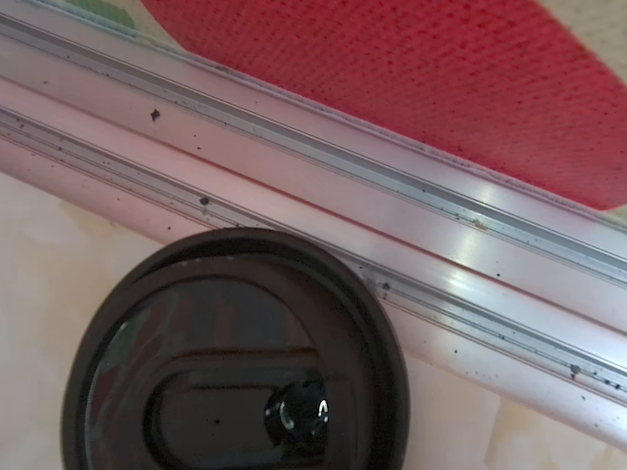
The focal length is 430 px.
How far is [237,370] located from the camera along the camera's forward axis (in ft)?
0.333

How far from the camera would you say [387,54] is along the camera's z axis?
12.7cm

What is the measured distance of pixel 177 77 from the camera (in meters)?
0.201

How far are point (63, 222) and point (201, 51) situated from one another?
0.087 m

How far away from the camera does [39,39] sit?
0.223m

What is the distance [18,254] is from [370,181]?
0.376 ft

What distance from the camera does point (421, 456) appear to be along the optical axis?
0.348 feet

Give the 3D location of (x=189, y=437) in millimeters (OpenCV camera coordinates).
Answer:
(-28, 44, 102)

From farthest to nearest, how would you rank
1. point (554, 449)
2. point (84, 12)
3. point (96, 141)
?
point (84, 12), point (96, 141), point (554, 449)

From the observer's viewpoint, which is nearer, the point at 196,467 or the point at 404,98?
the point at 196,467

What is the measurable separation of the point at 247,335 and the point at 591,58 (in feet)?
0.319

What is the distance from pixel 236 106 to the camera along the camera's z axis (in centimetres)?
19.0

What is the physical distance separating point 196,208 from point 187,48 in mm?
77

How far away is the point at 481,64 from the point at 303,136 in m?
0.084

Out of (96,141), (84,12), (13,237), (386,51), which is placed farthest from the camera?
(84,12)

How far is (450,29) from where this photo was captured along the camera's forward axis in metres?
0.103

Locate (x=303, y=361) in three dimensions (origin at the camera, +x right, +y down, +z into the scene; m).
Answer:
(-0.002, 0.027, 0.097)

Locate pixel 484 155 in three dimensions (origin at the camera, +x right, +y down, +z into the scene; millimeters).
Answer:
(63, -27, 150)

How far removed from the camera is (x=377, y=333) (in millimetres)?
104

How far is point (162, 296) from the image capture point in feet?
0.371

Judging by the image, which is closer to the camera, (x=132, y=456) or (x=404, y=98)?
(x=132, y=456)

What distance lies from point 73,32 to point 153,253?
0.135 meters

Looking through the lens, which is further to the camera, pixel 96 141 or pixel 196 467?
pixel 96 141
